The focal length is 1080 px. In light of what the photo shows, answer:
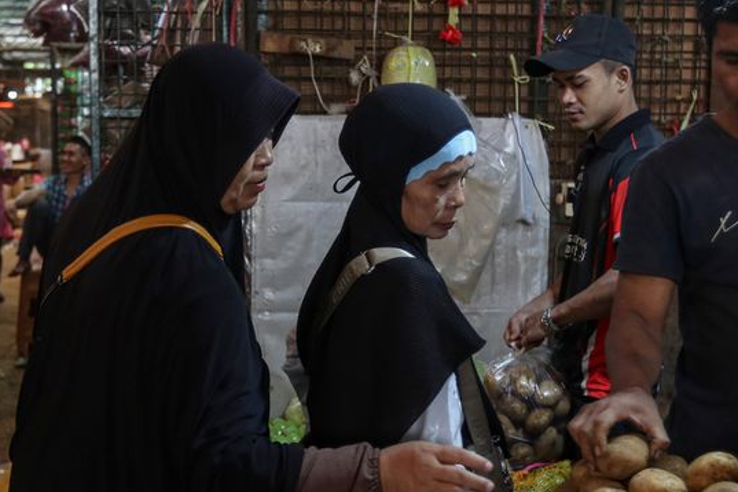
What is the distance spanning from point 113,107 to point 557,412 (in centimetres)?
266

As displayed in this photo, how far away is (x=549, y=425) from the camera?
147 inches

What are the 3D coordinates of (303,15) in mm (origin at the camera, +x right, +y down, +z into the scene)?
(-311, -1082, 5227)

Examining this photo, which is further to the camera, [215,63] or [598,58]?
[598,58]

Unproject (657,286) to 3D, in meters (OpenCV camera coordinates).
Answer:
(0.59, 0.08, 2.22)

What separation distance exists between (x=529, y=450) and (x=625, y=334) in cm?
157

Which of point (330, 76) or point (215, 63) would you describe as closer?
point (215, 63)

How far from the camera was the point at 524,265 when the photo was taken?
537 cm

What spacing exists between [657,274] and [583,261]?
1.47 meters

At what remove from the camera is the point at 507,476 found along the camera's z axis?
2.25 m

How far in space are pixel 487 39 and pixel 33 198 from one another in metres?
5.04

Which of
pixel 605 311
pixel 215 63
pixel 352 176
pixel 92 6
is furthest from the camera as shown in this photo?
pixel 92 6

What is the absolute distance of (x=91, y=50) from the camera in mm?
4938

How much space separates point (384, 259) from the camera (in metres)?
2.13

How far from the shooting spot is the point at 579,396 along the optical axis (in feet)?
12.7

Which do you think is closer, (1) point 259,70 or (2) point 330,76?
(1) point 259,70

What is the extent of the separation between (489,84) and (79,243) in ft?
12.0

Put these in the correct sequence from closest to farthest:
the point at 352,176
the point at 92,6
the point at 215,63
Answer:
the point at 215,63, the point at 352,176, the point at 92,6

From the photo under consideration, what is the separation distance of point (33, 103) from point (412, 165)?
853 inches

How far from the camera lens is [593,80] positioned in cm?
371

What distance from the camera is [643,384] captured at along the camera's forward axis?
2.17 meters

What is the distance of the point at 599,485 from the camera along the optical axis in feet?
5.84

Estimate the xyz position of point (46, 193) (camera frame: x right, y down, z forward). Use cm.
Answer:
(-242, -39, 819)
